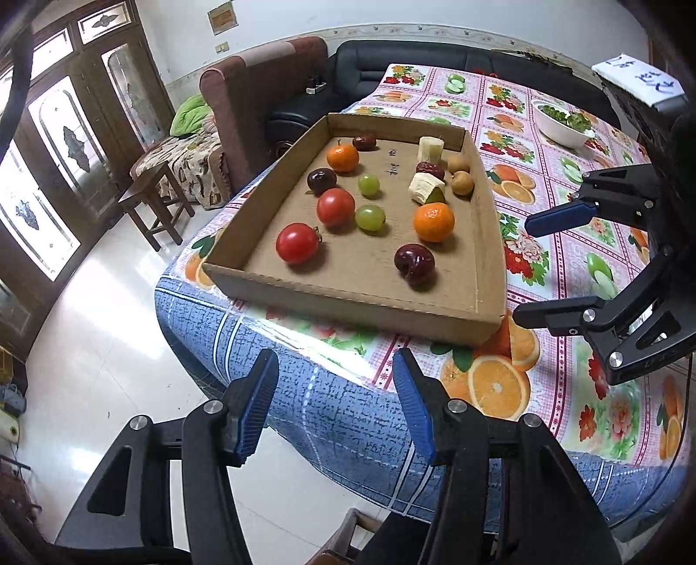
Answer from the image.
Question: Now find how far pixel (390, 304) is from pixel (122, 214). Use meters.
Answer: roughly 3.169 meters

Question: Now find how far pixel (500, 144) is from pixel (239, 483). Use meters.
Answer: roughly 1.166 meters

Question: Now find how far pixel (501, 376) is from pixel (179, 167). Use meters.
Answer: roughly 1.999 meters

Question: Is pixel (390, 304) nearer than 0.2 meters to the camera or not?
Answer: Yes

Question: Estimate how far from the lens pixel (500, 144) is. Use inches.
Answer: Depth: 12.8 inches.

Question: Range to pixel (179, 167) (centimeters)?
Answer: 150.2 centimeters from the camera.

